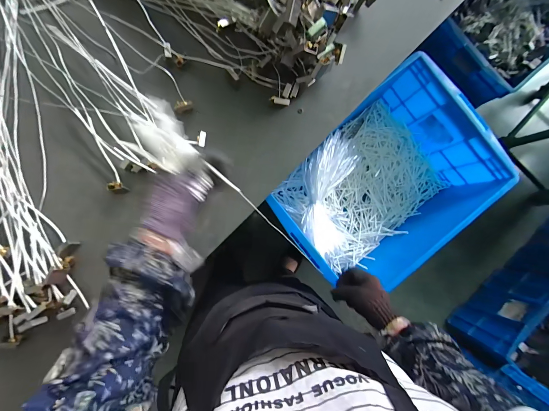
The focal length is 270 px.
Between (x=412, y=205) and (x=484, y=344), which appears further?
(x=484, y=344)

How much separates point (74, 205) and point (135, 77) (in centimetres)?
26.4

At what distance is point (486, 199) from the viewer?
0.639 m

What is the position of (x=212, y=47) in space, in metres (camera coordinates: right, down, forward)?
(-0.121, -0.307, 0.522)

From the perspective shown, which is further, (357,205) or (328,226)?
(357,205)

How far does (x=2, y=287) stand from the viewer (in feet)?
1.573

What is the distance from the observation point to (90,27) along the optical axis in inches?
20.16

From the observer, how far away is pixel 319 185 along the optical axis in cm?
75.7

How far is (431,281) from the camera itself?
1230mm

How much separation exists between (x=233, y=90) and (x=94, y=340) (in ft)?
1.520

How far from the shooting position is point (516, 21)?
1.026 meters

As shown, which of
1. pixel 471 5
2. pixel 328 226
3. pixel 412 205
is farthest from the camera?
pixel 471 5

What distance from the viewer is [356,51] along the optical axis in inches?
21.60

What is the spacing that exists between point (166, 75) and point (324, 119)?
315 millimetres

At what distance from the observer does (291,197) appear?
835 millimetres

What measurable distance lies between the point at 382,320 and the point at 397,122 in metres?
0.618

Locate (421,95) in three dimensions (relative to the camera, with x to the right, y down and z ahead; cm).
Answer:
(38.8, -29.3, 71.0)

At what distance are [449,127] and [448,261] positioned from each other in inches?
29.64

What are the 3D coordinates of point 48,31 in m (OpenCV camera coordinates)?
(-0.416, -0.321, 0.495)

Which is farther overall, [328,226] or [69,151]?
[328,226]

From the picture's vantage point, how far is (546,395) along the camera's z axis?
0.747 meters

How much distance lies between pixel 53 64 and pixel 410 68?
78.4 cm

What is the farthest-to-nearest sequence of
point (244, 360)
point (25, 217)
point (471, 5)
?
point (471, 5)
point (25, 217)
point (244, 360)
